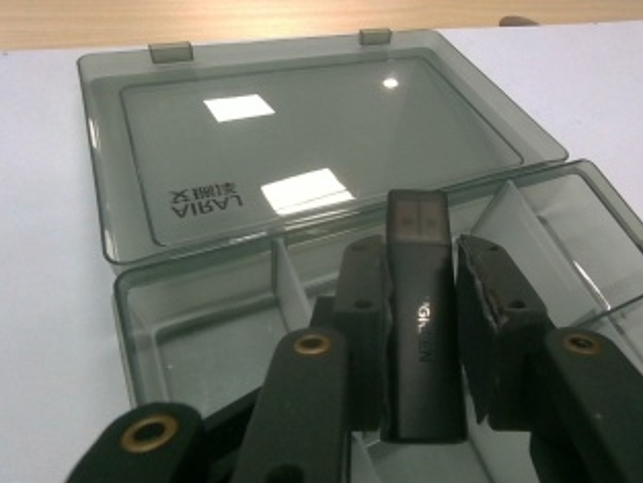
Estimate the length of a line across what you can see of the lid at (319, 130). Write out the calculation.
Actual span ≈ 22.2 cm
Edge pixels: (94, 162), (511, 103)
Span in the image = √((511 − 94)² + (162 − 103)²) = 421 px
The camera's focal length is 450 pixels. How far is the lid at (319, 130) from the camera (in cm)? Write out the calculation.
Depth = focal length × actual span / span in the image = 450 × 22.2 / 421 = 23.7 cm
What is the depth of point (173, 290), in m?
0.163
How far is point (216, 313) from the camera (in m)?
0.169
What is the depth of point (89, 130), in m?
0.198
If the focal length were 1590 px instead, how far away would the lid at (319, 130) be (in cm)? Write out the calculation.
Depth = focal length × actual span / span in the image = 1590 × 22.2 / 421 = 83.8 cm
